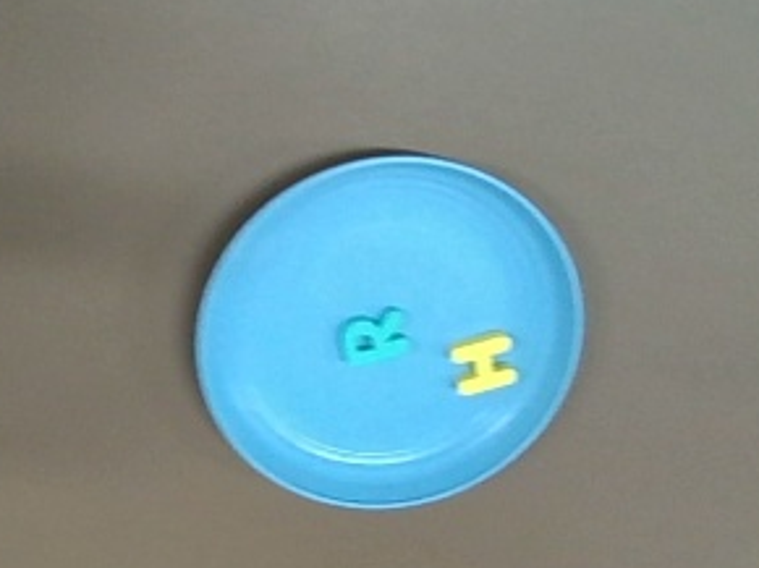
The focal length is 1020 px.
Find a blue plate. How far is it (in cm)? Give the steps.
Pixel: (391, 323)
Edges: (197, 331), (582, 331)
Apparent span = 582 - 197 = 385 px
Real span ≈ 19.7 cm
Distance from the camera = focal length · real span / apparent span = 1020 · 19.7 / 385 = 52.2 cm
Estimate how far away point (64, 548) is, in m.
0.60
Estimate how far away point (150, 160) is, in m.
0.49
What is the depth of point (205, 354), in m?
0.52
